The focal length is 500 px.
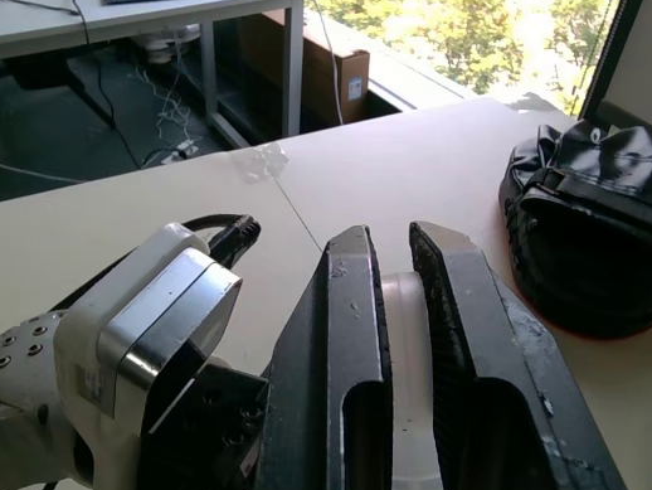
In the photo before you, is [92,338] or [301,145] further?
[301,145]

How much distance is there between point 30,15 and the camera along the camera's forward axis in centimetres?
94.7

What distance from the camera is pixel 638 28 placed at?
69.9cm

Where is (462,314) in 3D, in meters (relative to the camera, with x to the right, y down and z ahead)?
(0.019, 0.010, 0.068)

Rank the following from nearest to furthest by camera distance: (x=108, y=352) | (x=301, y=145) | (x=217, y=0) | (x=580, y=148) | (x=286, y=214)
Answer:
(x=108, y=352) < (x=580, y=148) < (x=286, y=214) < (x=301, y=145) < (x=217, y=0)

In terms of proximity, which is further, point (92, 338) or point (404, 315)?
point (92, 338)

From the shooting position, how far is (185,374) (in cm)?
13.1

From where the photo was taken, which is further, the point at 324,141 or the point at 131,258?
the point at 324,141

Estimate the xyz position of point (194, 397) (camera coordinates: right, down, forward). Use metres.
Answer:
(-0.042, 0.049, 0.160)

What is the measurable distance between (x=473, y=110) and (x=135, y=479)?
24.74 inches

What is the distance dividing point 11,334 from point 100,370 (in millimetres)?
108

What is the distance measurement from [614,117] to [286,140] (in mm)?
544

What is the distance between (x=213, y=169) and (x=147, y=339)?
461 mm

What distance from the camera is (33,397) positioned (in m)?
0.17

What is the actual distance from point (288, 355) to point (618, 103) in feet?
2.88

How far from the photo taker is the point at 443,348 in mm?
69

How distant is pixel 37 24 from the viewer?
91.7cm

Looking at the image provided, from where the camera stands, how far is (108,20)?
95.3 centimetres

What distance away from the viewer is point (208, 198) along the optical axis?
51.6 cm

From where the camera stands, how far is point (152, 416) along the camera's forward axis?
0.13 m

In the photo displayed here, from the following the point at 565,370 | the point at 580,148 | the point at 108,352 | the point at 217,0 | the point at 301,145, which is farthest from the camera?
the point at 217,0

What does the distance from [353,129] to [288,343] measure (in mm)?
573

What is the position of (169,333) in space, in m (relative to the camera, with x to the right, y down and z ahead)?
(-0.037, 0.021, 0.117)
